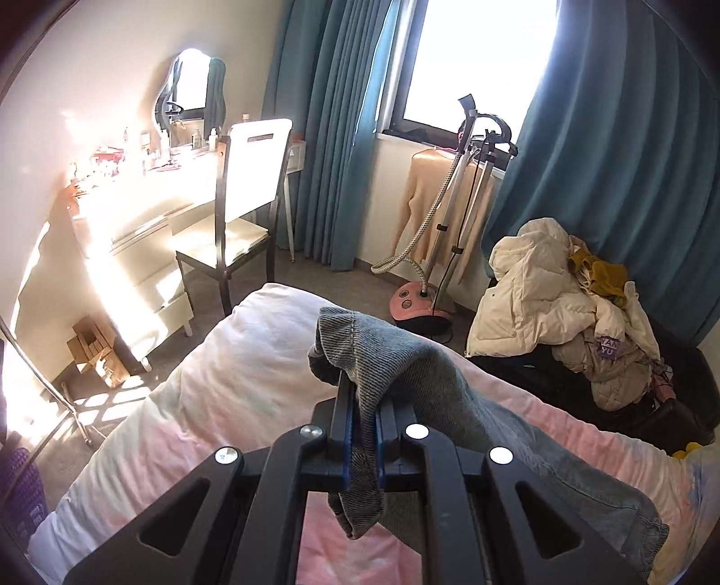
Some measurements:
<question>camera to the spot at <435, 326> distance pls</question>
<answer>50.9 inches</answer>
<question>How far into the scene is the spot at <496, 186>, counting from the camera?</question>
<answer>40.8 inches</answer>
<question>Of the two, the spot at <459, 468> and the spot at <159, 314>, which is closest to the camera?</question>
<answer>The spot at <459, 468></answer>
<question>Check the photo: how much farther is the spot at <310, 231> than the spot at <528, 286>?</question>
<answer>31.0 inches</answer>
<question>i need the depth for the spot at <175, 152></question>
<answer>32.4 inches</answer>
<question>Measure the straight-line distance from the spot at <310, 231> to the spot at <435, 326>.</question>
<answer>35.0 inches</answer>
